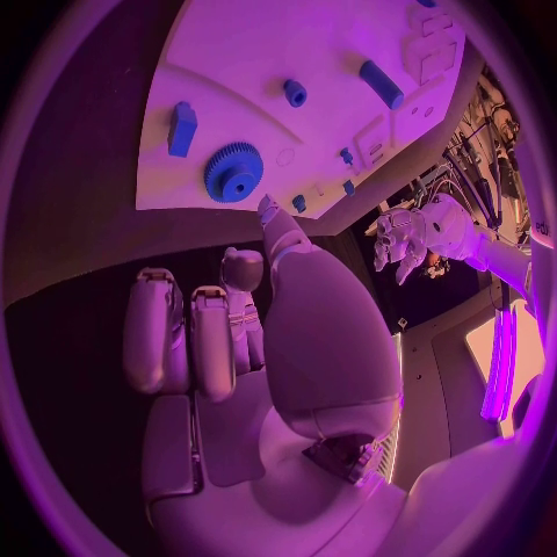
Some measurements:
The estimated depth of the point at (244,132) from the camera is 4 inches.
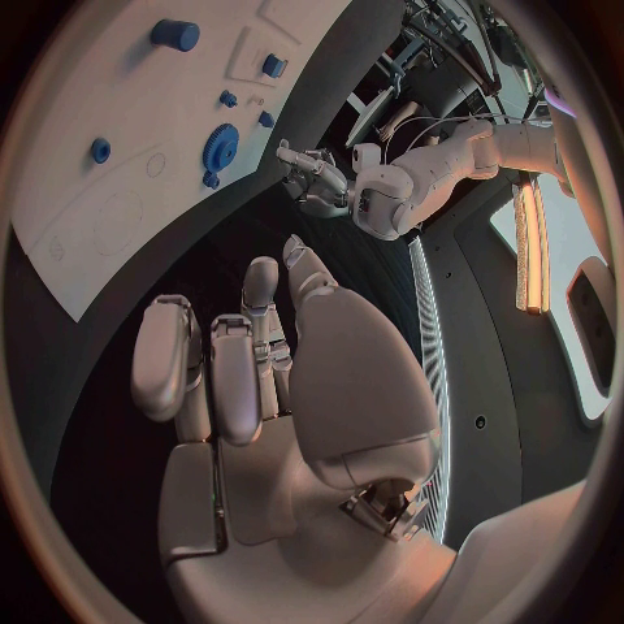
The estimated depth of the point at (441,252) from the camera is 76 inches.
